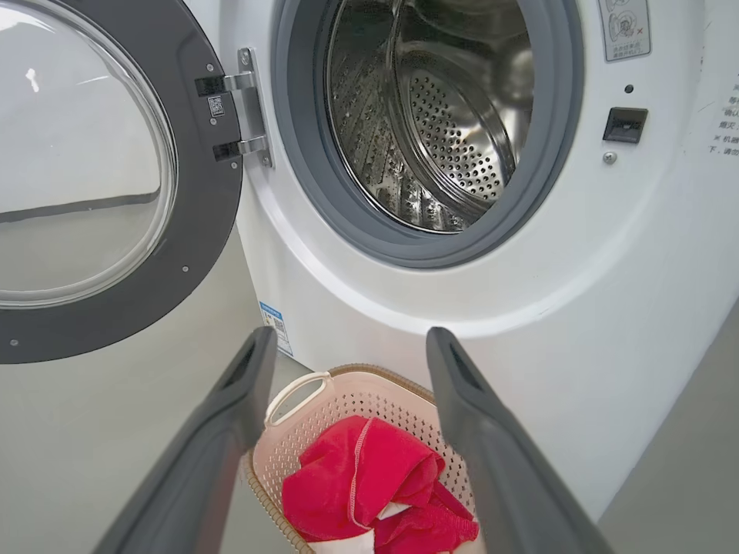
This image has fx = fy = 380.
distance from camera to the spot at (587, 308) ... 13 inches.
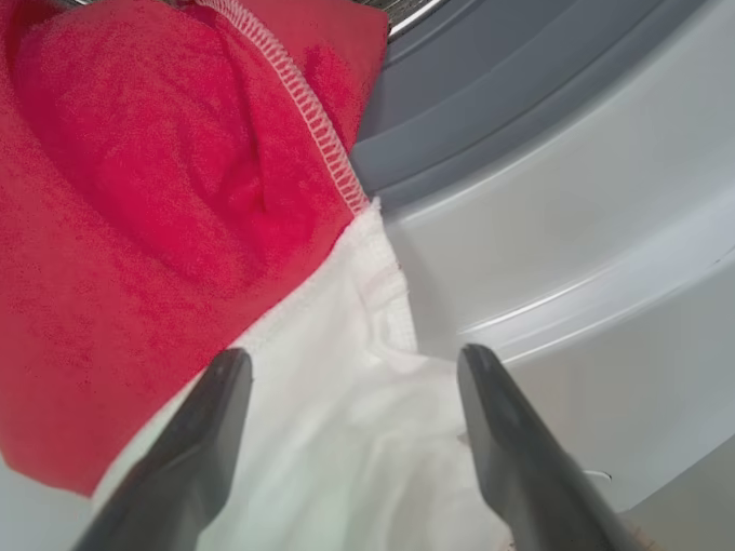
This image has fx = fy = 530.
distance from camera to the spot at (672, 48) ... 6 inches.
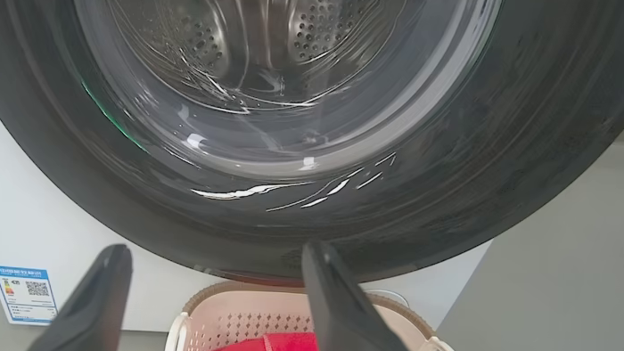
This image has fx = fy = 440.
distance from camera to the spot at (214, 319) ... 21 inches.
